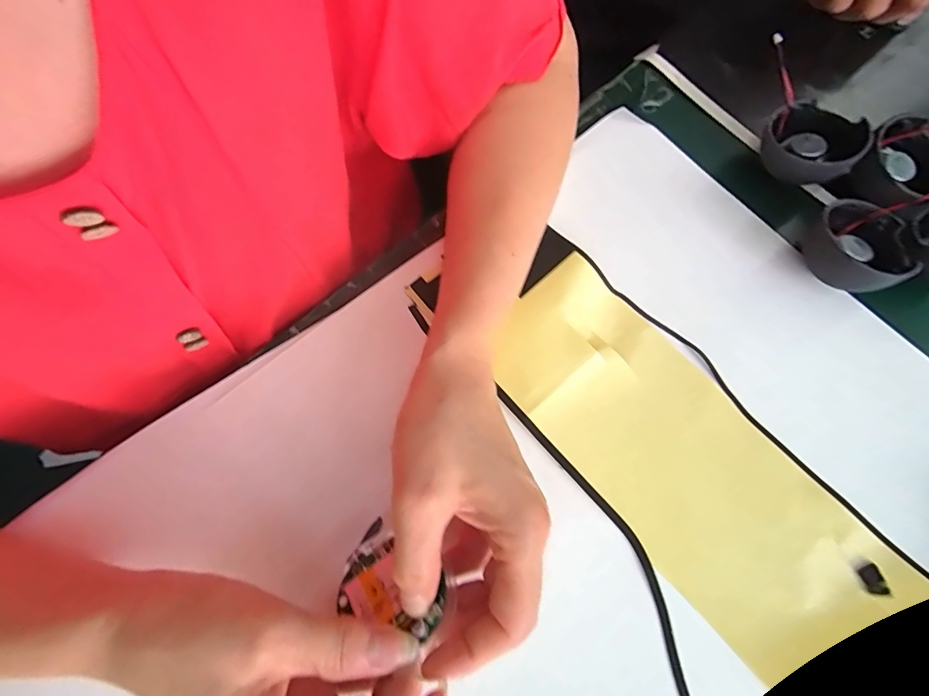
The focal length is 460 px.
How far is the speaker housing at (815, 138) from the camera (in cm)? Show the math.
Edge pixels: (760, 143), (871, 143)
Physical size ≈ 7.8 cm
Size in the image = 871 - 760 = 111 px
Depth = focal length * physical size / size in the image = 460 * 7.8 / 111 = 32.3 cm
